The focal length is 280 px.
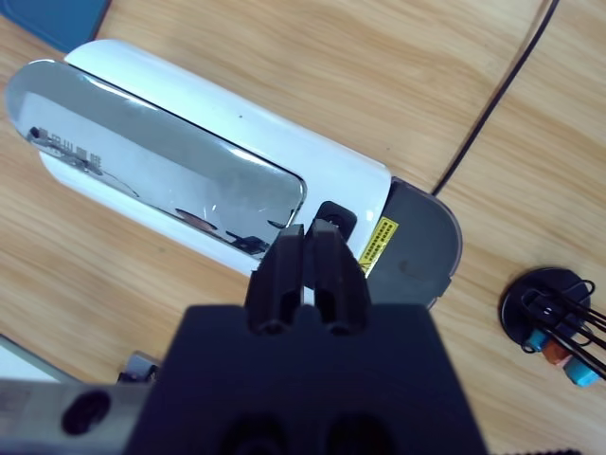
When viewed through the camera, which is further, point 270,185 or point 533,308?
point 533,308

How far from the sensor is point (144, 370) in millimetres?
424

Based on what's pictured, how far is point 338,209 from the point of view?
14.2 centimetres

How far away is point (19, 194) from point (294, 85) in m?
0.43

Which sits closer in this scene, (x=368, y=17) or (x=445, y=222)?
(x=445, y=222)

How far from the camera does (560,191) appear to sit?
1.083ft

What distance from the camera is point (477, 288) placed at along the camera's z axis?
1.192 ft

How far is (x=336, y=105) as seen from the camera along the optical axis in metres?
0.34

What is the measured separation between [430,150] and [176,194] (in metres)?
0.30

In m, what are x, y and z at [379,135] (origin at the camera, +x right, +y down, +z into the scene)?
(0.083, -0.127, 0.338)

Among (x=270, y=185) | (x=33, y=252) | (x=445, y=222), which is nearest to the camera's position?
(x=270, y=185)

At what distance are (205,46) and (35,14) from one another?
0.25 m

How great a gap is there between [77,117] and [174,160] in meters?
0.06

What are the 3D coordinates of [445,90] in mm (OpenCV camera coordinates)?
(155, -172, 321)

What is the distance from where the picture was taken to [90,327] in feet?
1.41

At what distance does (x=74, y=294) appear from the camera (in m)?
0.42

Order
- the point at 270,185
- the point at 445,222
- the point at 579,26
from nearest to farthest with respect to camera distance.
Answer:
the point at 270,185 < the point at 445,222 < the point at 579,26

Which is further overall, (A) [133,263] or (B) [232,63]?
(A) [133,263]

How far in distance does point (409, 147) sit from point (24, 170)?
533 mm

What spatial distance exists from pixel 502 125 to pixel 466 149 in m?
0.05

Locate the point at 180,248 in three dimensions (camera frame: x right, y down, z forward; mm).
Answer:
(-181, 12, 392)

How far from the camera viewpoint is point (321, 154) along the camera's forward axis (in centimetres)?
15.2

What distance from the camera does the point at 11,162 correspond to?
0.39m
